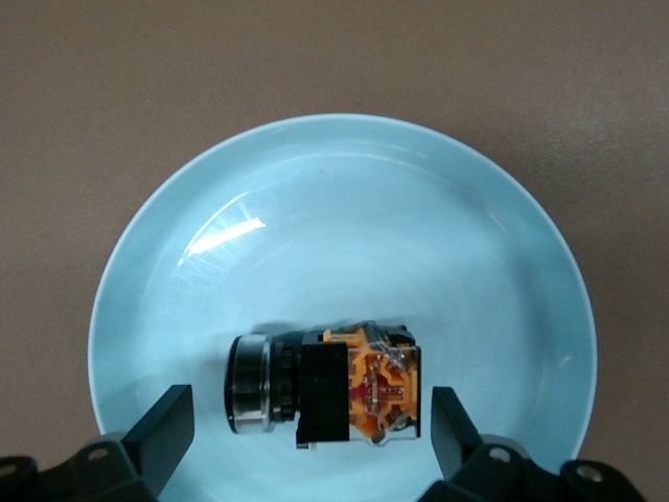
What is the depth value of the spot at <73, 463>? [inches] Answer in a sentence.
The depth of the spot at <73, 463> is 4 in.
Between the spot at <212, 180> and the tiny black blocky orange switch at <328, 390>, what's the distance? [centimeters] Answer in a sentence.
The straight-line distance between the spot at <212, 180> and the tiny black blocky orange switch at <328, 390> is 8 cm.
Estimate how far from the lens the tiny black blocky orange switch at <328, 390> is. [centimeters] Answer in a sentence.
The tiny black blocky orange switch at <328, 390> sits 14 cm from the camera.
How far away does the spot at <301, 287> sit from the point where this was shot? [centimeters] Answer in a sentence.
Looking through the camera, the spot at <301, 287> is about 16 cm away.
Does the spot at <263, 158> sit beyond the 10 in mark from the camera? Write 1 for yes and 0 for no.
0
